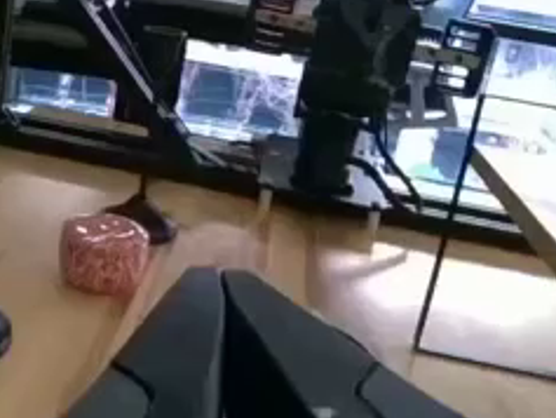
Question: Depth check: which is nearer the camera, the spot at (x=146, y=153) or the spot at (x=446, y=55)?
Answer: The spot at (x=446, y=55)

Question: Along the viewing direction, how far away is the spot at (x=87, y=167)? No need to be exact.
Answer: Roughly 76 centimetres

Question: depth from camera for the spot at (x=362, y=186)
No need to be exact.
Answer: Roughly 80 centimetres

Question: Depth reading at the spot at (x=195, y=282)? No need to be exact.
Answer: Roughly 10 centimetres

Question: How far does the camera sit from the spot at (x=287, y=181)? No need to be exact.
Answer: Roughly 78 centimetres

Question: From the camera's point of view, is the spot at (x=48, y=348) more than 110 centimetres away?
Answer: No

